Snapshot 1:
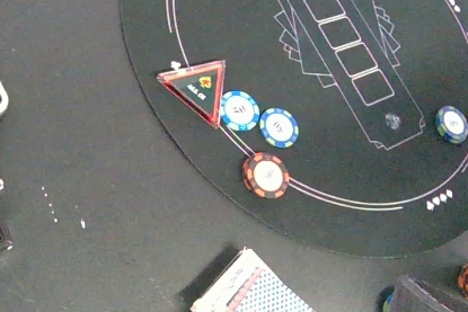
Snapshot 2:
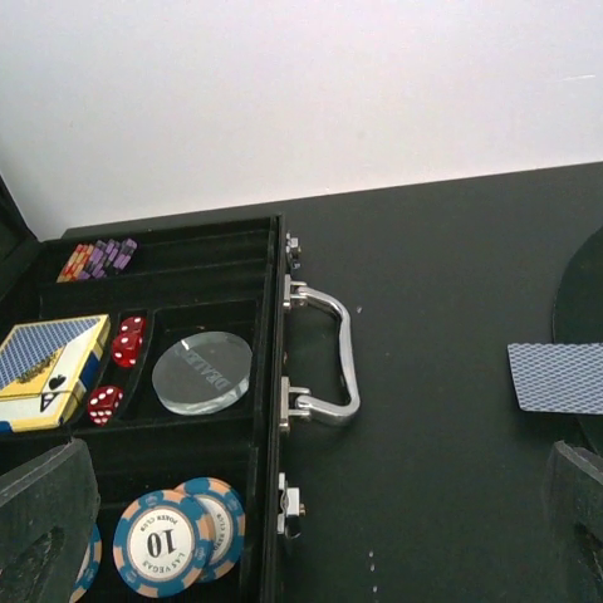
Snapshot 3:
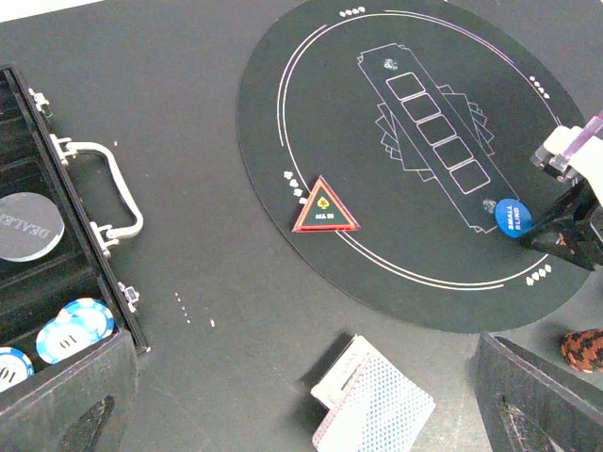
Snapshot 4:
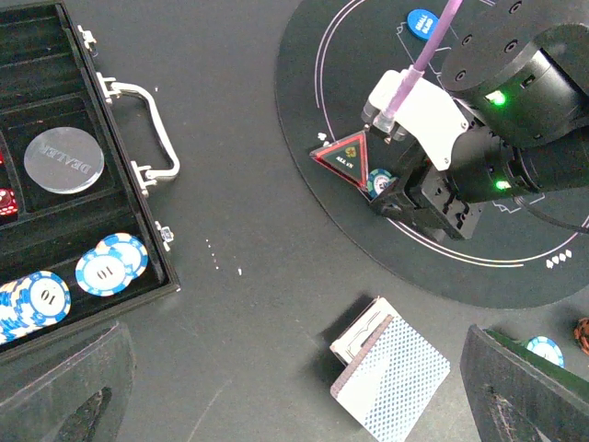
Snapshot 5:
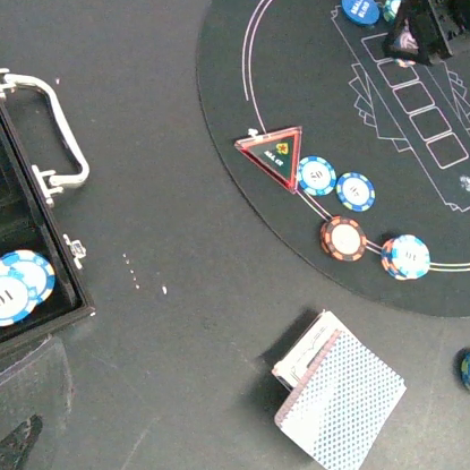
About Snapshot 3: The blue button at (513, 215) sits 41.5 centimeters from the gripper's fingertips.
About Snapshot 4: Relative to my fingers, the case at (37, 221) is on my left.
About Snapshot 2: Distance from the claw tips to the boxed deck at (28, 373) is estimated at 25.9 centimeters.
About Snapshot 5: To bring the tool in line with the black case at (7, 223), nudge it left.
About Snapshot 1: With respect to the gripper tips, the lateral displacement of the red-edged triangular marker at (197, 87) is 0.7 centimeters right.
